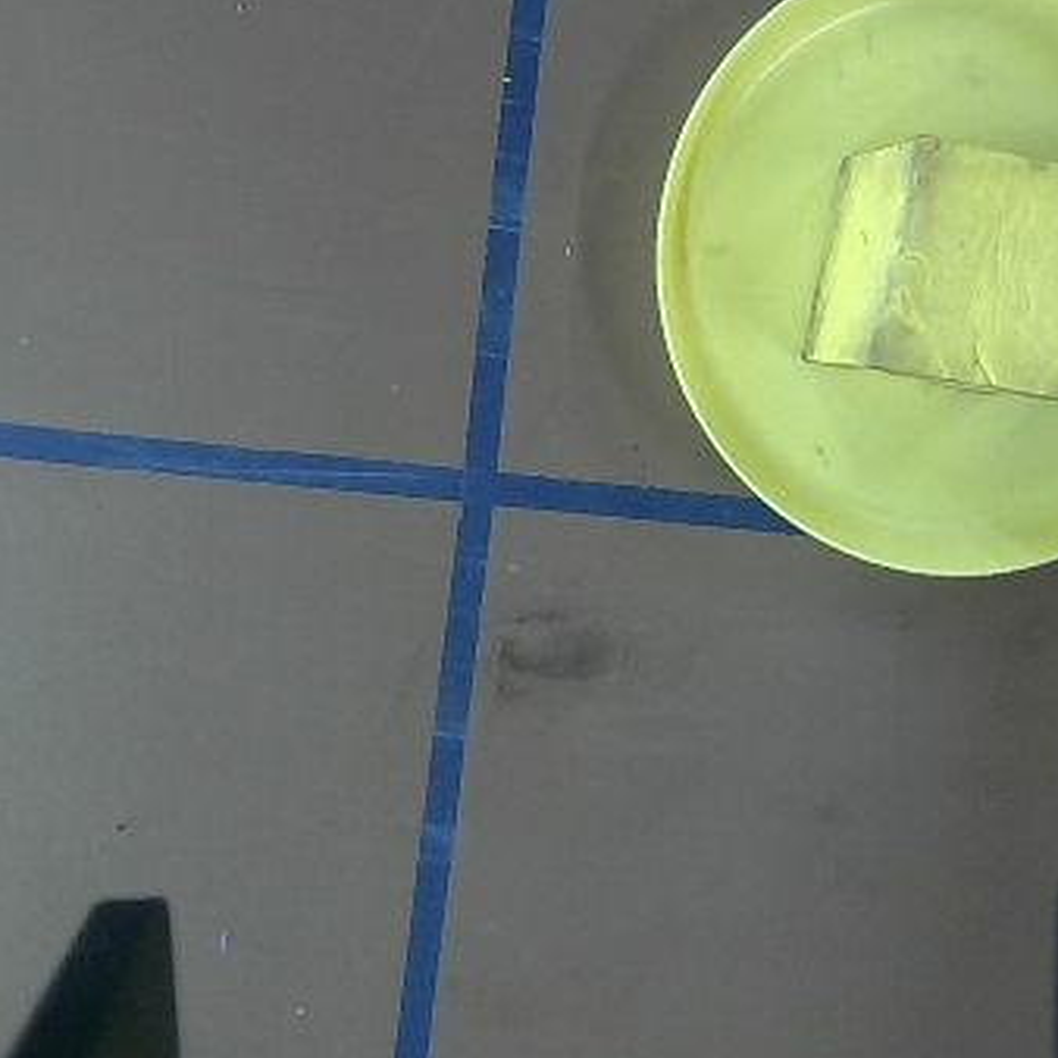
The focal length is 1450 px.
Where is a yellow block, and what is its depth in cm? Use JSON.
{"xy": [965, 273], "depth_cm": 37.6}
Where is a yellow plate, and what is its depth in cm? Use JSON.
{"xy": [799, 452], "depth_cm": 43.3}
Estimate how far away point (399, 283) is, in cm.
42.3
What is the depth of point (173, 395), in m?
0.42
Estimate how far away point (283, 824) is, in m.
0.42
